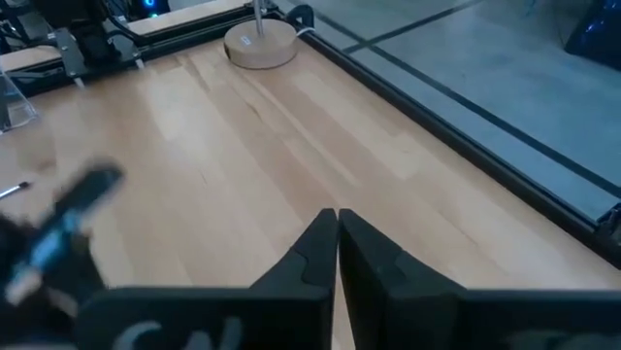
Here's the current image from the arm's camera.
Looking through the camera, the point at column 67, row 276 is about 20 centimeters away.
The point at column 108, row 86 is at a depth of 57 centimeters.
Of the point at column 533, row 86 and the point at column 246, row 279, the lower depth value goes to the point at column 246, row 279.
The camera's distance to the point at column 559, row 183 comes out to 155 centimeters.
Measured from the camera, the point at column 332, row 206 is 39 centimeters away.
